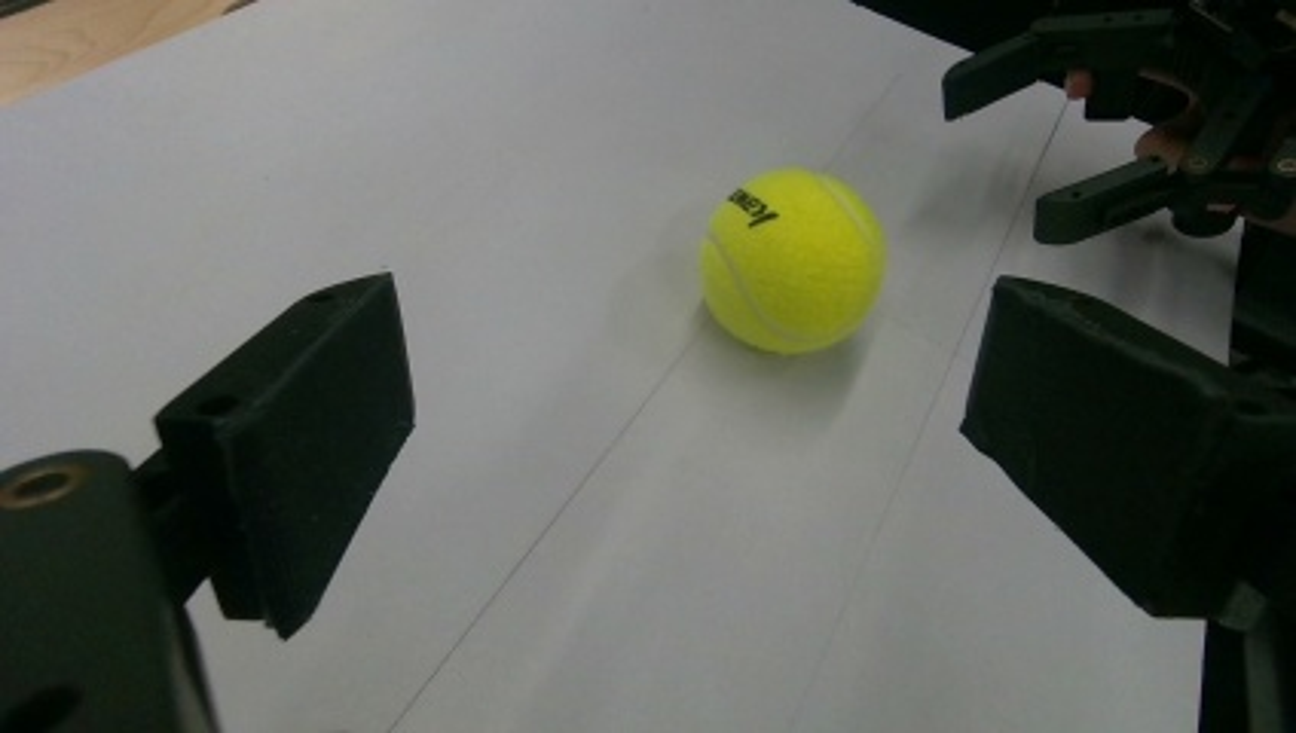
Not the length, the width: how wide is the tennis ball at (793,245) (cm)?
around 6.3cm
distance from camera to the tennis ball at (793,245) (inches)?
around 8.5in
